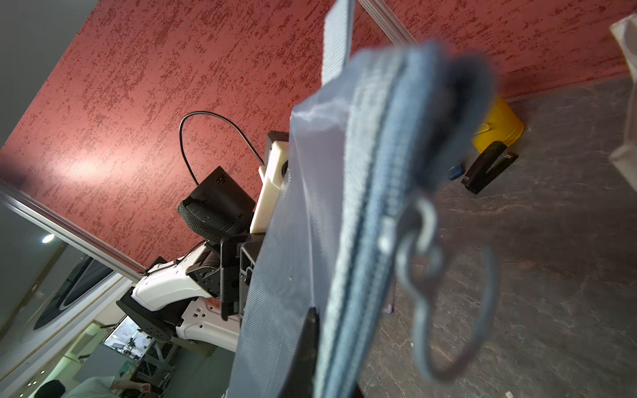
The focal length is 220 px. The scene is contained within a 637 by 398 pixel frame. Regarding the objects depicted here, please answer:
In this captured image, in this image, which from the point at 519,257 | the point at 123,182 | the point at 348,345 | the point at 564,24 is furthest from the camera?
the point at 123,182

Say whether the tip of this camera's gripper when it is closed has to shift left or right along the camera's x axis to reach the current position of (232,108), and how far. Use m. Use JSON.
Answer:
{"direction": "left", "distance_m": 0.240}

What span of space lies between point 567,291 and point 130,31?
3.284 ft

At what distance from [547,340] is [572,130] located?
34.3cm

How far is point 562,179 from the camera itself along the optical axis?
35.9 cm

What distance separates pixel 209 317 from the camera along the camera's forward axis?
43.1cm

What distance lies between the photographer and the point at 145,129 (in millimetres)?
635

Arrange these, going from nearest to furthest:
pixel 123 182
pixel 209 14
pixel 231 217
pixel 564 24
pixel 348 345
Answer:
pixel 348 345 < pixel 231 217 < pixel 564 24 < pixel 209 14 < pixel 123 182

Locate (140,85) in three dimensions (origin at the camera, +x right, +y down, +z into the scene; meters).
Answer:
(-0.478, -0.281, 0.614)

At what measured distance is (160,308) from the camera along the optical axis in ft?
1.272

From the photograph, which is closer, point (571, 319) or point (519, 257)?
point (571, 319)

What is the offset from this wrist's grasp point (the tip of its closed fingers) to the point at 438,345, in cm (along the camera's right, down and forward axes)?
(20.0, 17.6, 26.5)

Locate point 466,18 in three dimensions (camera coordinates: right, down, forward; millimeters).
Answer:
(348, -377, 510)

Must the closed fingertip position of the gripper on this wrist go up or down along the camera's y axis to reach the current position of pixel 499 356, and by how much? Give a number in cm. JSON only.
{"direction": "down", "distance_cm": 14.8}

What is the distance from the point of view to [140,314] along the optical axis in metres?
0.376

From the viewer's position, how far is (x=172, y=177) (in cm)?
66.9

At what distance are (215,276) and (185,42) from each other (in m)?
0.628

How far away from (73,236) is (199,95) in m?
0.522

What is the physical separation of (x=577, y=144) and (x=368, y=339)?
0.534 meters

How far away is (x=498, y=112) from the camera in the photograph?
1.503 ft

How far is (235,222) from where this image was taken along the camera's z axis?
249 mm

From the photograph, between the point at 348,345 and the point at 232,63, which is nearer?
the point at 348,345

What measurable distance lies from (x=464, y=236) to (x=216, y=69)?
0.728 meters

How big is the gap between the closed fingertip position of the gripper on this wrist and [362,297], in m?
0.039

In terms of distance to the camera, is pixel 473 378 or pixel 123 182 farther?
pixel 123 182

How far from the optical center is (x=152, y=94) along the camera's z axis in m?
0.622

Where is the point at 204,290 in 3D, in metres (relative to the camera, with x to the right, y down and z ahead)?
(-0.148, 0.120, 0.301)
